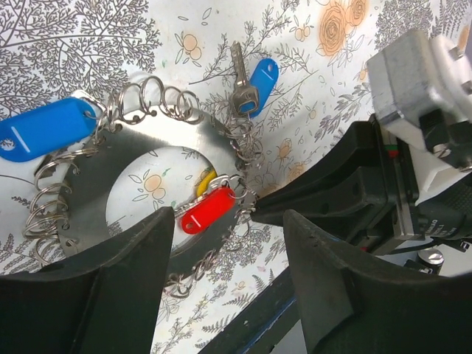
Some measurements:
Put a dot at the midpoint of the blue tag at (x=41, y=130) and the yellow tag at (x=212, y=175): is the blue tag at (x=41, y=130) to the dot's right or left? Left
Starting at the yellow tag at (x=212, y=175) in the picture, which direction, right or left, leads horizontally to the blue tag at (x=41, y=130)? Left
